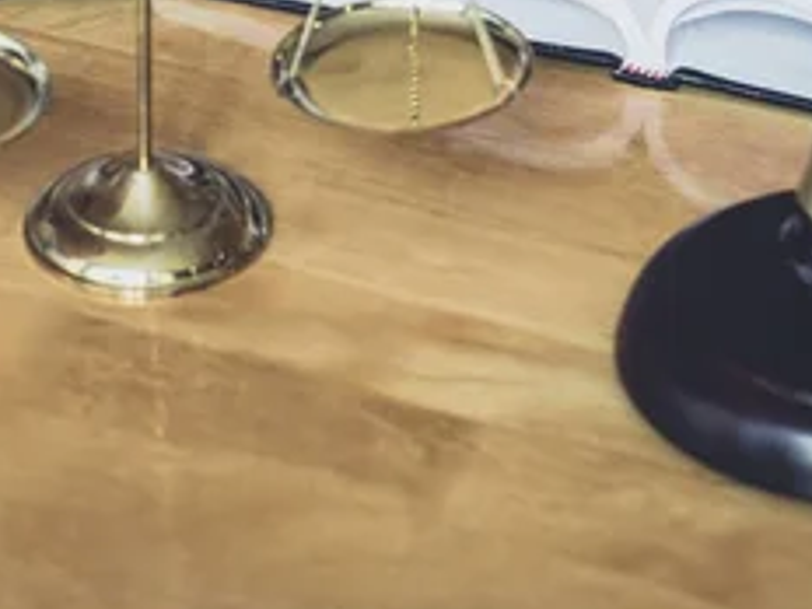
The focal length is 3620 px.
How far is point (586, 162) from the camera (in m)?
1.18
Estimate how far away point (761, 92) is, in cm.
119.9
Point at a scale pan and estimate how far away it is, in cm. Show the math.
Position in the image: (404, 64)
Opposite edges: (274, 71), (533, 61)
Size in pixels = √((533 − 274)² + (71 − 61)²) = 259 px
Physical size ≈ 8.3 cm
Depth = focal length × physical size / size in pixels = 3620 × 8.3 / 259 = 116.0 cm
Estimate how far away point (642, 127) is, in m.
1.19
